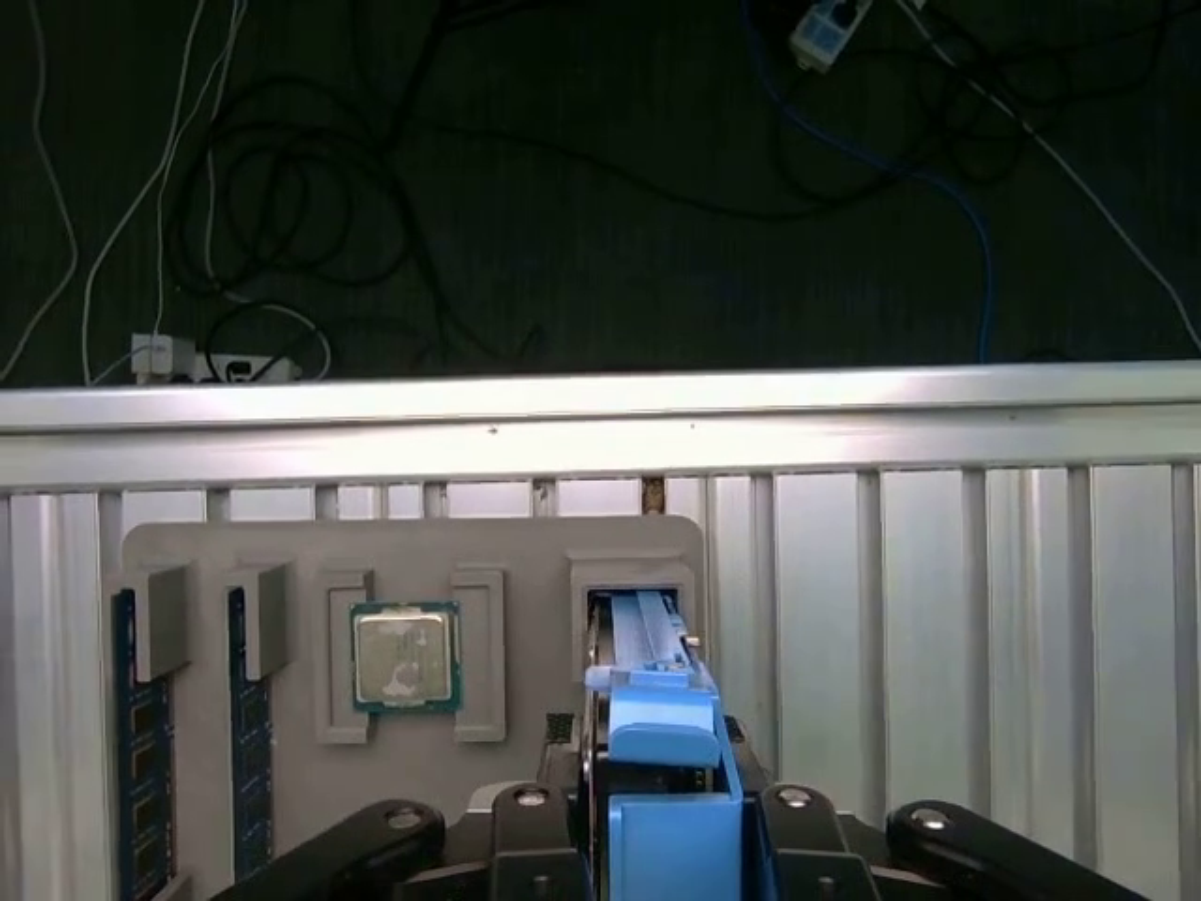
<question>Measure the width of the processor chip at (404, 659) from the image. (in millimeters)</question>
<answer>Roughly 37 mm.</answer>
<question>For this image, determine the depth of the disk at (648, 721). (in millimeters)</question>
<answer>Roughly 123 mm.</answer>
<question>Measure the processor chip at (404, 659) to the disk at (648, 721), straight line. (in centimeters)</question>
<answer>Roughly 15.4 cm.</answer>
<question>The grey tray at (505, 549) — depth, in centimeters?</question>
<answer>Roughly 26.4 cm.</answer>
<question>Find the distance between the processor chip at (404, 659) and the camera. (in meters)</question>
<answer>Roughly 0.254 m.</answer>
